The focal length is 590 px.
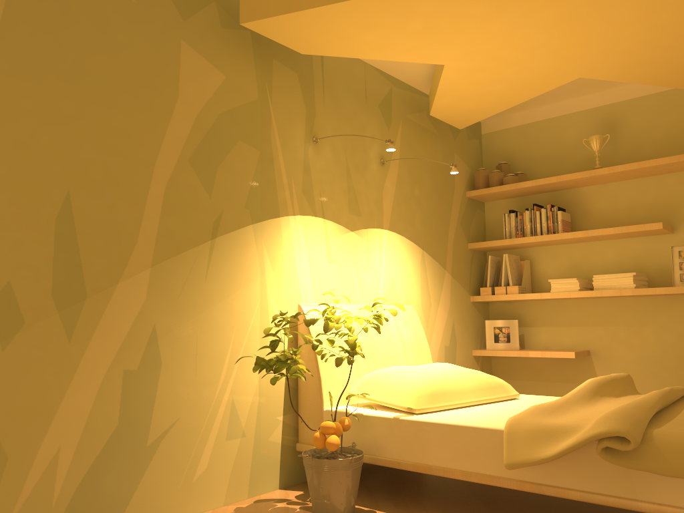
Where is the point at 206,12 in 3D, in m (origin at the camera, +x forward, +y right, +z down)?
(2.75, -0.63, -1.14)

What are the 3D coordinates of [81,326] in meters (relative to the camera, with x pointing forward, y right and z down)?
(2.18, -0.96, 0.26)

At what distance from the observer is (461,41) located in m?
2.90

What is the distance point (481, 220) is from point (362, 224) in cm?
154

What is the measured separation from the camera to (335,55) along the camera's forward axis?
3030 mm

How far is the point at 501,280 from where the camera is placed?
445cm

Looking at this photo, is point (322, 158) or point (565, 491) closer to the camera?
point (565, 491)

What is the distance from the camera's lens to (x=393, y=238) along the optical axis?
375cm

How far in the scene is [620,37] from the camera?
2886 mm

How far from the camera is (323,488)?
2.36m

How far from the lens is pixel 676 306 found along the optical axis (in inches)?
150

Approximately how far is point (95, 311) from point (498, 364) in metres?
3.24

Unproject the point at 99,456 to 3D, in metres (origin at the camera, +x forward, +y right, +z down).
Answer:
(2.19, -0.90, 0.74)

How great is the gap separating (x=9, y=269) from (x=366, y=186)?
208 centimetres

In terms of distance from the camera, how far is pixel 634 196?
4037 mm

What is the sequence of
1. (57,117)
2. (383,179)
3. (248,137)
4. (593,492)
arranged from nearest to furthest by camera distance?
(593,492) → (57,117) → (248,137) → (383,179)

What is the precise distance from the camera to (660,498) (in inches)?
73.7

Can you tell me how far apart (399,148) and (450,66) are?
794mm

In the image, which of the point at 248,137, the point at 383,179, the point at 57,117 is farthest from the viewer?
the point at 383,179

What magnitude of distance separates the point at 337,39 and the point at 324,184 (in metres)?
0.78

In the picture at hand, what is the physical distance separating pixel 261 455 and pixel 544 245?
2650 millimetres

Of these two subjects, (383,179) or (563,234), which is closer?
(383,179)

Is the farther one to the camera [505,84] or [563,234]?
[563,234]
